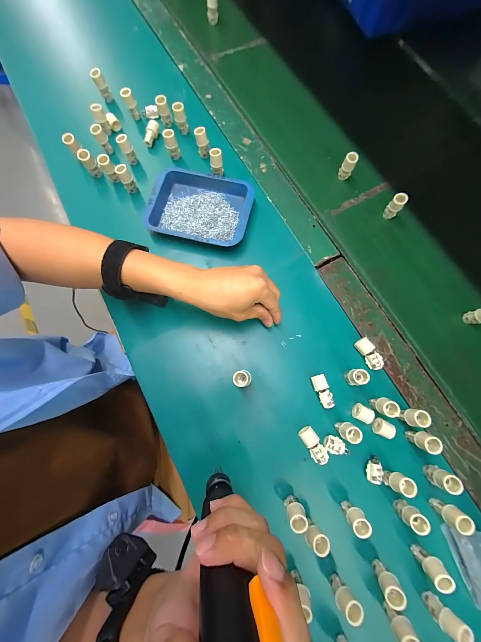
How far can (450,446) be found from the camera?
301 mm

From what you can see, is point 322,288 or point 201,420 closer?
point 201,420

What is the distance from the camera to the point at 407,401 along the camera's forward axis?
314 mm

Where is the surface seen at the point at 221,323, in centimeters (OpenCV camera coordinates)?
(-2.8, 0.4, 34.4)

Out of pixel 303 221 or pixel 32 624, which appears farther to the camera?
pixel 303 221

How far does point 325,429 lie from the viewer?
30.4cm

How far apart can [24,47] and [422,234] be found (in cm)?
128.7

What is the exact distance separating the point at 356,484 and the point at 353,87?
801 millimetres

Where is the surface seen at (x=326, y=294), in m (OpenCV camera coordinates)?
(0.129, -0.039, 0.348)

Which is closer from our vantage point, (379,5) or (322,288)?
(322,288)

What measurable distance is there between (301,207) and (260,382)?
0.958 ft

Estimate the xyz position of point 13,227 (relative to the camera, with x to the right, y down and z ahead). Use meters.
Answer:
(-0.235, -0.097, 0.240)

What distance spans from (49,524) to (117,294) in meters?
0.229

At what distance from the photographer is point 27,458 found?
21.1cm

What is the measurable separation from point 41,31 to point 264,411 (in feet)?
4.205

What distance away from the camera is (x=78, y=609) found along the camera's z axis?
223 mm

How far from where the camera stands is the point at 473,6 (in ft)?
1.566

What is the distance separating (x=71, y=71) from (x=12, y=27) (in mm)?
164

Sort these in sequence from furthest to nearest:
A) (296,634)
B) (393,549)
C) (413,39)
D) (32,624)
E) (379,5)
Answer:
(413,39) > (379,5) > (393,549) > (32,624) > (296,634)

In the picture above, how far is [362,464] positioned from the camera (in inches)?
11.61

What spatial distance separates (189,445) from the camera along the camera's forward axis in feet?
0.987

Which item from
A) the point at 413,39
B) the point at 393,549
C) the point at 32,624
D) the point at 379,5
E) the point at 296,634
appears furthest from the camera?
the point at 413,39

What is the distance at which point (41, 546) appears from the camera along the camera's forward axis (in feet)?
0.680
